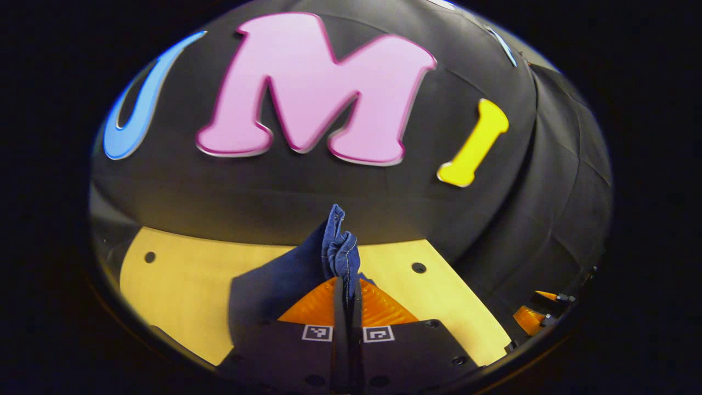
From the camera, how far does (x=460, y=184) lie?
424 mm

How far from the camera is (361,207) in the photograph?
1.298 feet

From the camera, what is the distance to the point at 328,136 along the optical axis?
0.255 meters

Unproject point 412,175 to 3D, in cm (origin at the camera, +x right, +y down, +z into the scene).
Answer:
(12.2, -6.3, 36.3)

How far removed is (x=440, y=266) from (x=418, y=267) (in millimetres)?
87

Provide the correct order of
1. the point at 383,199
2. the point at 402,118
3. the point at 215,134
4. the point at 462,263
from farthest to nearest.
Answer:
the point at 462,263 → the point at 383,199 → the point at 402,118 → the point at 215,134

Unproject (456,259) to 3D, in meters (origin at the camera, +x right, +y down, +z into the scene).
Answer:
(0.478, 0.312, 0.700)

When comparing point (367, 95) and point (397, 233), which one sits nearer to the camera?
point (367, 95)

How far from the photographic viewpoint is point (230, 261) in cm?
36.1

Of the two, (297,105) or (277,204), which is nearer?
(297,105)

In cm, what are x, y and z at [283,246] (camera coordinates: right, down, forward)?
(-20.0, 14.5, 45.9)

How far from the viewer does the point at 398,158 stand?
0.321 m

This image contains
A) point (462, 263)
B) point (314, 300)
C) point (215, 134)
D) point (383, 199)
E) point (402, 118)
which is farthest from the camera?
point (462, 263)

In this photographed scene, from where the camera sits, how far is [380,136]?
278mm

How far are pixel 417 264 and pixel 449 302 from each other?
0.603 feet

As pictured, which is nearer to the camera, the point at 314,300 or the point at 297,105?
the point at 314,300

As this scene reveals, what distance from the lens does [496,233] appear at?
551 millimetres

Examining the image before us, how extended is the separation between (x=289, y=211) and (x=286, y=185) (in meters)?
0.075

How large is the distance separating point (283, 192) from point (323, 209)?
0.099m

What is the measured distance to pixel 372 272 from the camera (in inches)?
17.85

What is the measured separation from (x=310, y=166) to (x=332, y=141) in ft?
0.200

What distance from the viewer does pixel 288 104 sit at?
0.200 metres
